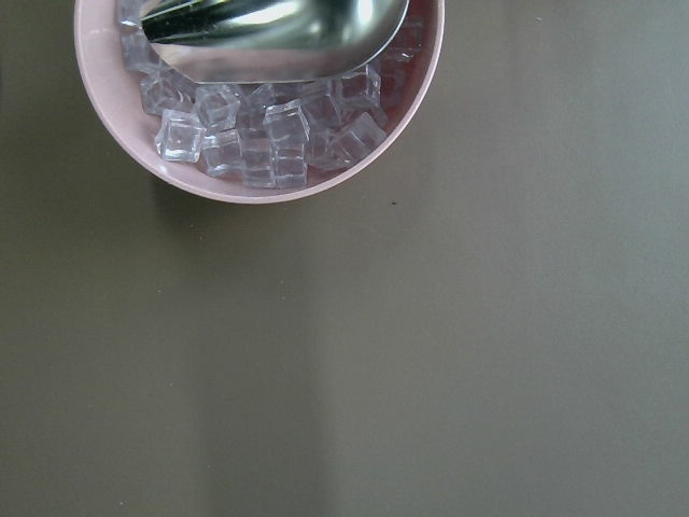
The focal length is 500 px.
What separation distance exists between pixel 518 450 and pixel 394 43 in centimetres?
28.4

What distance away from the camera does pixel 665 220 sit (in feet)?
1.132

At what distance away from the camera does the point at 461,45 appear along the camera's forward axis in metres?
0.354

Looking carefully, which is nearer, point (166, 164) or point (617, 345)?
point (166, 164)

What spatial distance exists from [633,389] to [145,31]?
388mm

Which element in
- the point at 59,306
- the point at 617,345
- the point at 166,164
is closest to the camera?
the point at 166,164

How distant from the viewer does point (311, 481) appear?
359 mm

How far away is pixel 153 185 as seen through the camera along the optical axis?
36.7 centimetres

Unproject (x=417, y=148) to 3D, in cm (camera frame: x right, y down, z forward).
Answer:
(5.1, -7.8, 35.5)

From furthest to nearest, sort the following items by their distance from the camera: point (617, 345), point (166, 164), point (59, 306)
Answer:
point (59, 306) → point (617, 345) → point (166, 164)

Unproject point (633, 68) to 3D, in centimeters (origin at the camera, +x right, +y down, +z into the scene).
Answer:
(20.1, -13.2, 34.7)

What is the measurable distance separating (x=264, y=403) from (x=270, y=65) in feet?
0.754

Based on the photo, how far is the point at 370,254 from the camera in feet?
1.172

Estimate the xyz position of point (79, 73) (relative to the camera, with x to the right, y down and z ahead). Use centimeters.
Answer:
(-19.9, -13.6, 37.0)

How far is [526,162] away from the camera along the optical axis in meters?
0.351

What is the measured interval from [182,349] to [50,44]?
24.9 centimetres

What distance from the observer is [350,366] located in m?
0.358

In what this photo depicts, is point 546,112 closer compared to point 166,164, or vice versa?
point 166,164

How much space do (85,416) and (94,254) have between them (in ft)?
0.394

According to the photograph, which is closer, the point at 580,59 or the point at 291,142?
the point at 291,142

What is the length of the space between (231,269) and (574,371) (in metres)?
0.253

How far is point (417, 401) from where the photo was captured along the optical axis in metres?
0.355

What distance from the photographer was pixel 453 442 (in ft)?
1.159
